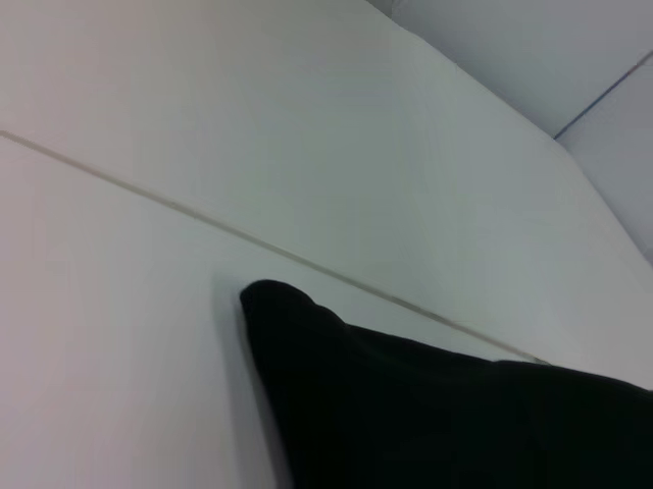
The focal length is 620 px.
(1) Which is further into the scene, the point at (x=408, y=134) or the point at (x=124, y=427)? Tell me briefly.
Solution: The point at (x=408, y=134).
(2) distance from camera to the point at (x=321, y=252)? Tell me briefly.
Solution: 33.5cm, roughly.
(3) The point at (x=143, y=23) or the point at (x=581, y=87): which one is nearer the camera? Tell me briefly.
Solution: I'd say the point at (x=143, y=23).
